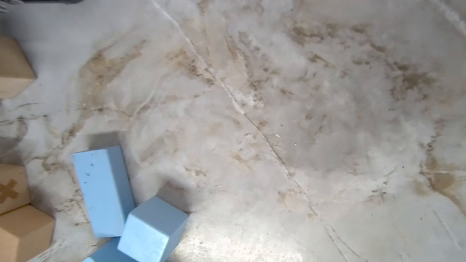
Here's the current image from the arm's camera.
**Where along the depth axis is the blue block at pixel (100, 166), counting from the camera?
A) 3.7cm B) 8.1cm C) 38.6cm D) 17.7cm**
D

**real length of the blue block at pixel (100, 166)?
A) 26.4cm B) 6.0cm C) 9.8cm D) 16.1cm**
B

